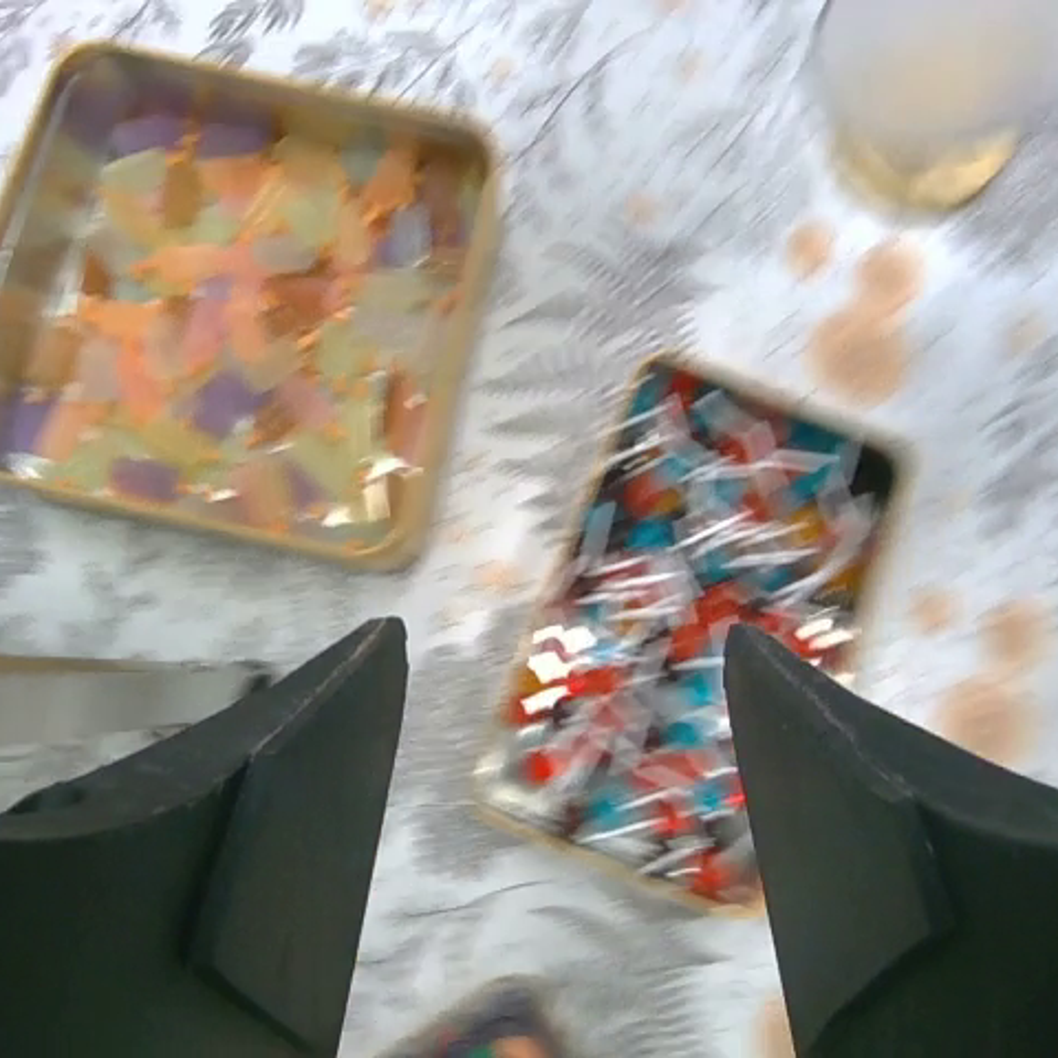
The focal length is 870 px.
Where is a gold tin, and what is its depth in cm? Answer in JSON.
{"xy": [27, 265], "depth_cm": 35.4}
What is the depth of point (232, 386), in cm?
36.2
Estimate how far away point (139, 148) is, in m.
0.377
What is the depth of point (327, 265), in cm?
37.1
